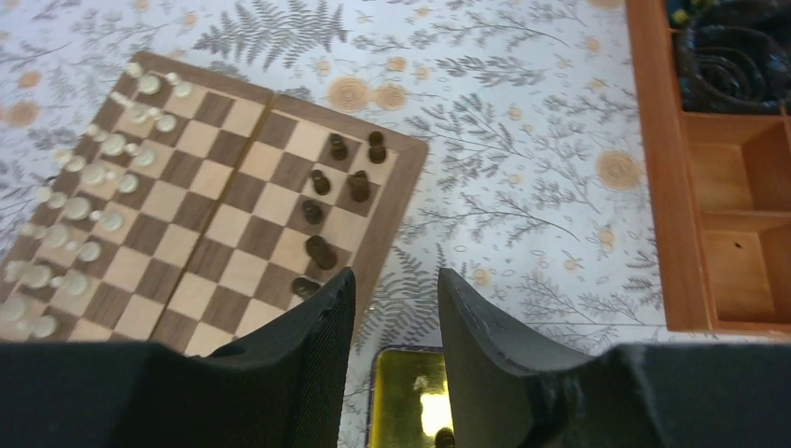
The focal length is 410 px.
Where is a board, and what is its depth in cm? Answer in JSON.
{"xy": [201, 261], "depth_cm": 32.1}
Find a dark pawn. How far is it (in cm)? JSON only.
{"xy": [320, 251], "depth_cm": 27.9}
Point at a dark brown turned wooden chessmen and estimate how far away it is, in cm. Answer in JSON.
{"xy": [377, 153], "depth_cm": 33.2}
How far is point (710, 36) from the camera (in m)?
0.341
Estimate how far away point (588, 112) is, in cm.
38.5
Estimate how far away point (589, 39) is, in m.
0.408
